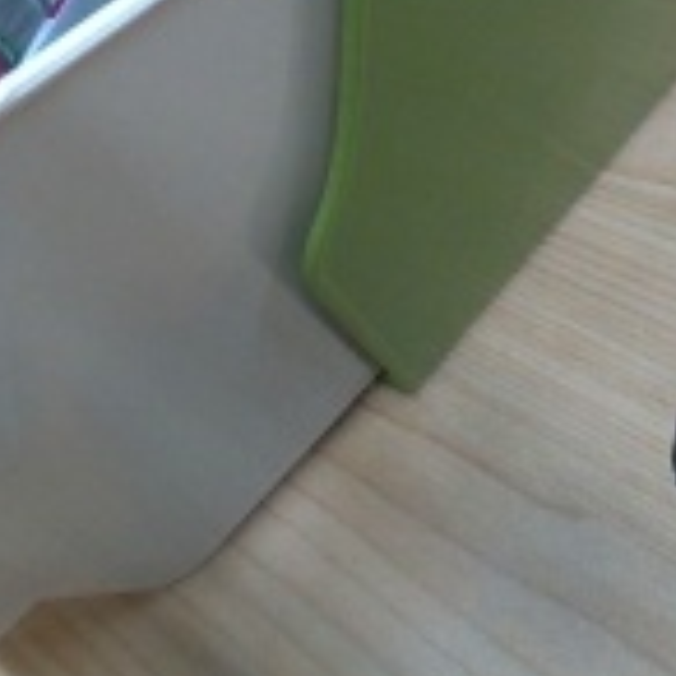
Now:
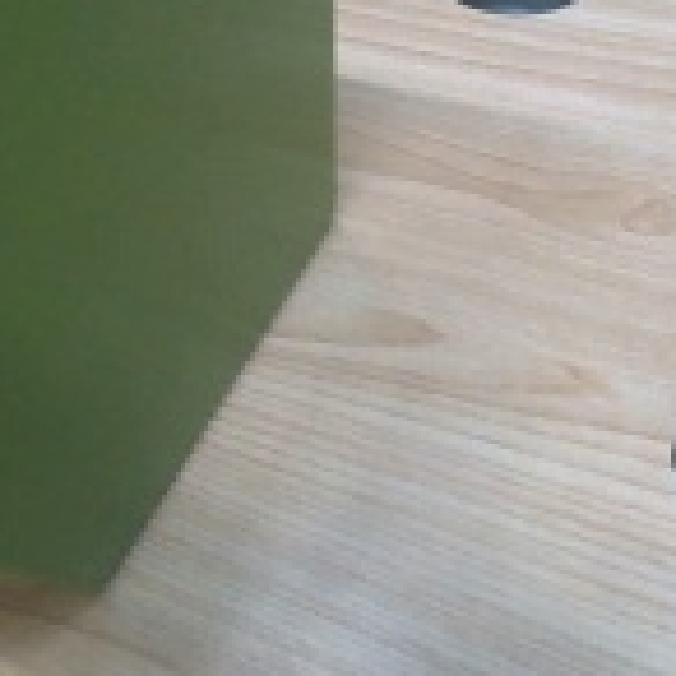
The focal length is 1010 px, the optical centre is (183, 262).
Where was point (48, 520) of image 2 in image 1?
[408, 294]
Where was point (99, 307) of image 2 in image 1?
[505, 78]
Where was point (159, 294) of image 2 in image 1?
[548, 84]
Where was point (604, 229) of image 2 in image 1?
out of view
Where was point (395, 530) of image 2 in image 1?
out of view
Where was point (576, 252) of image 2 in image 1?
out of view
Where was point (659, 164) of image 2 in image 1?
out of view
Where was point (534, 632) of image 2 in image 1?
out of view
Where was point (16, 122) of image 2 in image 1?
out of view
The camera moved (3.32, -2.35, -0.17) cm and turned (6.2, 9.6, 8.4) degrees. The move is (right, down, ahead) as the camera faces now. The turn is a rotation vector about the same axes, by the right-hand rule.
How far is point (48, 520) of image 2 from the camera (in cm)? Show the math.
Same point in image 1: (408, 294)
Lens distortion: small
Corrected for the turn = (408, 294) rotated by (-6.2, -9.6, -8.4) degrees = (247, 381)
Parallax in x = 247 − 48 = 199 px
Pixels from centre = 247 − 183 = 64 px
Depth = (focal length × move right − pixels from centre × move ahead) ÷ parallax = (1010 × 3.32 − 64 × (-0.17)) ÷ 199 = (3353.2 − (-10.88)) ÷ 199 = 3364.08 ÷ 199 = 16.9 cm
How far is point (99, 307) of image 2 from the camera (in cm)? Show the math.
Same point in image 1: (505, 78)
Lens distortion: small
Corrected for the turn = (505, 78) rotated by (-6.2, -9.6, -8.4) degrees = (303, 163)
Parallax in x = 303 − 99 = 204 px
Pixels from centre = 303 − 183 = 120 px
Depth = (focal length × move right − pixels from centre × move ahead) ÷ parallax = (1010 × 3.32 − 120 × (-0.17)) ÷ 204 = (3353.2 − (-20.4)) ÷ 204 = 3373.6 ÷ 204 = 16.5 cm
